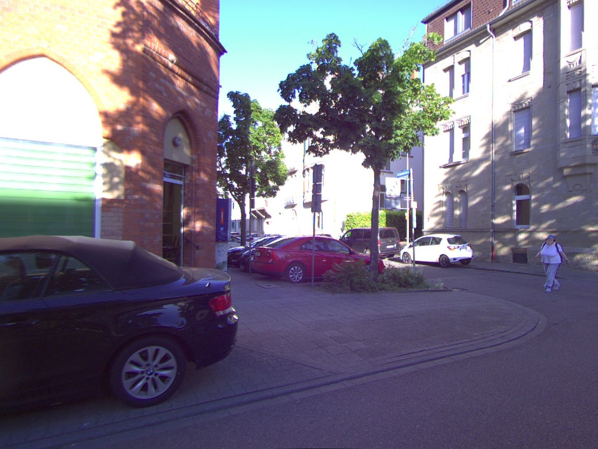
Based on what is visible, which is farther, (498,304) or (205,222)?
(205,222)

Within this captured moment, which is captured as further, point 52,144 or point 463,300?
point 463,300

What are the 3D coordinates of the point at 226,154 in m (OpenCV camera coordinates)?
(-4.08, -3.82, 21.26)

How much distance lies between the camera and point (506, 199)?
17.8m

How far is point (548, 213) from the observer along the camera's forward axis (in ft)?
52.2

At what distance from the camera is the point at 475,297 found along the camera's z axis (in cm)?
871

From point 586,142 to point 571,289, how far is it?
25.5 ft

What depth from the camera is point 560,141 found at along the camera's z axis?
1514 centimetres

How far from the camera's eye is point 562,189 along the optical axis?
1536 centimetres

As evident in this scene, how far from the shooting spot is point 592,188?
1415 centimetres

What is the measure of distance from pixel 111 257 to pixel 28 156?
18380 millimetres

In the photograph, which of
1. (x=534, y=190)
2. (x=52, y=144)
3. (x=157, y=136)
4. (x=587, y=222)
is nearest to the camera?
(x=52, y=144)

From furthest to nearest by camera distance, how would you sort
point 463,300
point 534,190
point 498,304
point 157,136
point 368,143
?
point 534,190 → point 368,143 → point 463,300 → point 498,304 → point 157,136

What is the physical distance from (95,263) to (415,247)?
675 inches

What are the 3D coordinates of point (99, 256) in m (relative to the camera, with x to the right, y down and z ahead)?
(-1.71, 0.27, 3.31)

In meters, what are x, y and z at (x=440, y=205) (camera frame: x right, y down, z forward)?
(8.42, -1.08, 21.37)

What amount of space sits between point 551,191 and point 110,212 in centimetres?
1725

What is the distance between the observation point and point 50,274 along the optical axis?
10.1 feet

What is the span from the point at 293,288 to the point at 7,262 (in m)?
6.47

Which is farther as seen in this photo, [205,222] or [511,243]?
[511,243]

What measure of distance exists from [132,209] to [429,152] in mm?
19318

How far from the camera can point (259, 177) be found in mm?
23448

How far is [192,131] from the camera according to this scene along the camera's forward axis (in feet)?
27.8
